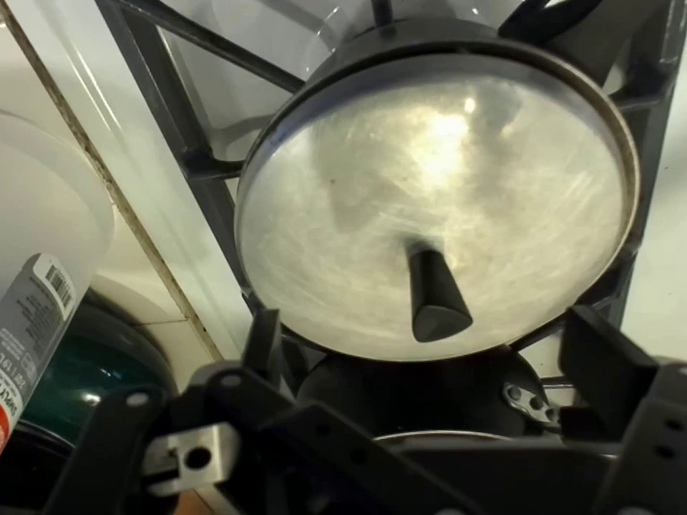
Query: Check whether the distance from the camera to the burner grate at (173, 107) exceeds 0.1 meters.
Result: Yes.
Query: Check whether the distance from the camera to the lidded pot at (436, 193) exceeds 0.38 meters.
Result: No.
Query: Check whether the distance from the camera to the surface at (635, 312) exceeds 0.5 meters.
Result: No.
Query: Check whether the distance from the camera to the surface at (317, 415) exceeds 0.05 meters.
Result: Yes.
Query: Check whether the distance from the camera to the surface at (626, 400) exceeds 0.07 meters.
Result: Yes.
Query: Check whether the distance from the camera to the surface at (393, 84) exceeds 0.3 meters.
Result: No.
